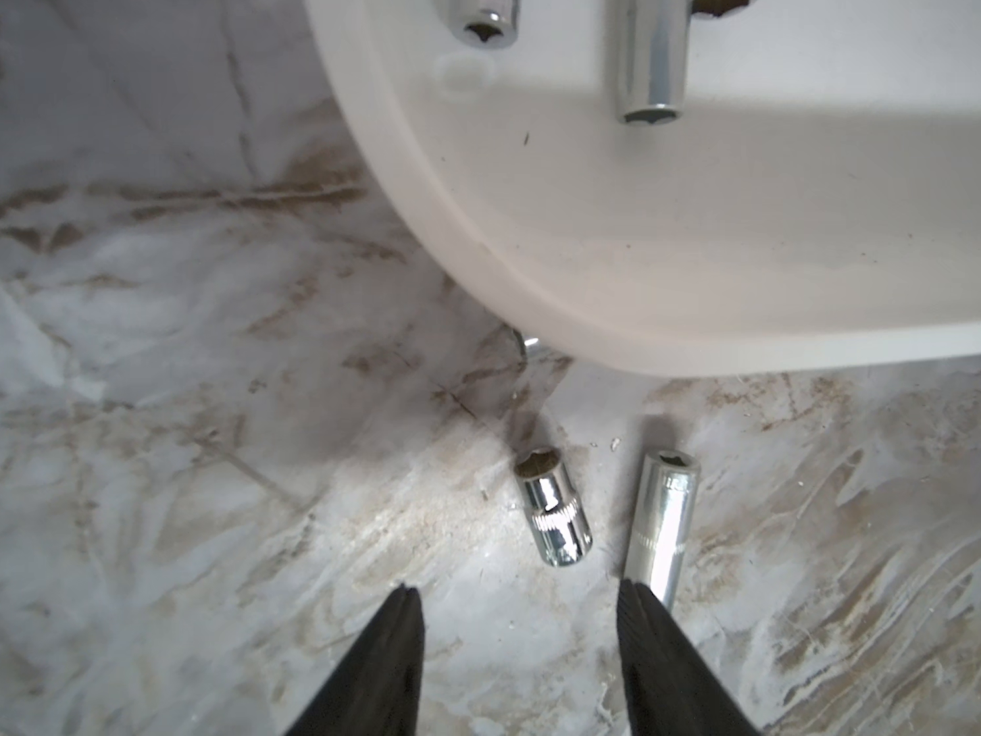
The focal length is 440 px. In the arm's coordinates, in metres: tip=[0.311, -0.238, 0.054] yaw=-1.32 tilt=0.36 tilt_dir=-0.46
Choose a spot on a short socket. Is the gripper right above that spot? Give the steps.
Short socket: at (554, 509)
Spot straight below the gripper: (491, 507)
Gap right in the picture: about 0.016 m
Gap up in the picture: about 0.005 m
Picture right, in the arm's axes = (cos(yaw), sin(yaw)) = (cos(-1.32), sin(-1.32)) = (0.248, -0.969)
Picture up, in the arm's axes = (-sin(yaw), cos(yaw)) = (0.969, 0.248)
Move = gap right * picture right + gap up * picture up = 0.016 * (0.248, -0.969) + 0.005 * (0.969, 0.248) = (0.009, -0.014) m
Target = tip + move = (0.311, -0.238) + (0.009, -0.014) = (0.320, -0.252) m
Length of the move = sqrt(0.009^2 + (-0.014)^2) = 0.017 m
Lined up (within 0.02 m)? 0.017 < 0.02, so yes
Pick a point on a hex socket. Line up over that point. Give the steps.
Hex socket: at (672, 471)
Spot straight below the gripper: (491, 507)
Gap right in the picture: about 0.052 m
Gap up in the picture: about 0.013 m
Picture right, in the arm's axes = (cos(yaw), sin(yaw)) = (cos(-1.32), sin(-1.32)) = (0.248, -0.969)
Picture up, in the arm's axes = (-sin(yaw), cos(yaw)) = (0.969, 0.248)
Move = gap right * picture right + gap up * picture up = 0.052 * (0.248, -0.969) + 0.013 * (0.969, 0.248) = (0.025, -0.047) m
Target = tip + move = (0.311, -0.238) + (0.025, -0.047) = (0.336, -0.285) m
Length of the move = sqrt(0.025^2 + (-0.047)^2) = 0.053 m
Lined up before moving (within 0.02 m)? 0.053 >= 0.02, so no
